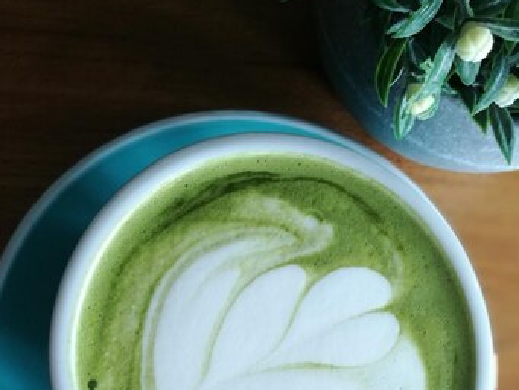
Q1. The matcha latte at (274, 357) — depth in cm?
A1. 40.1 centimeters

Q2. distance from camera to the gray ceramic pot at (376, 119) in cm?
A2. 43.9 centimeters

